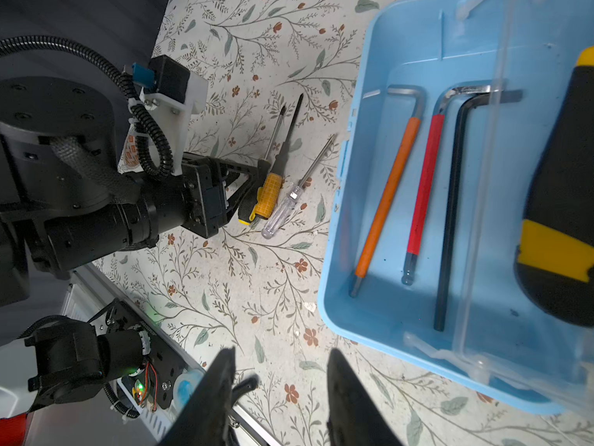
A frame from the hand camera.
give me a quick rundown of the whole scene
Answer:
A light blue box with hex keys and a thick black-and-yellow handle sits on a floral-patterned surface. A few screwdrivers lie beside it, next to a black robot arm on the left. Two dark gripper fingers poke in at the bottom edge.
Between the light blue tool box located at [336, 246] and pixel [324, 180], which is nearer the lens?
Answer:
The light blue tool box located at [336, 246].
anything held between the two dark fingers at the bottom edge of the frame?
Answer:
No, nothing
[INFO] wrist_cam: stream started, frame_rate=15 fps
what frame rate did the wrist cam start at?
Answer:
The wrist cam started at 15 fps.
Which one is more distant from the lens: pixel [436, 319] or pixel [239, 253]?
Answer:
Pixel [239, 253].
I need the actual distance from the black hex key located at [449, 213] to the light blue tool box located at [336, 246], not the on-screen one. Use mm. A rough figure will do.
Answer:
109 mm.
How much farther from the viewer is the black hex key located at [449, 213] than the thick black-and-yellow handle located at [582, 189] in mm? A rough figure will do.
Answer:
101 mm.
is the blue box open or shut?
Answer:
Open
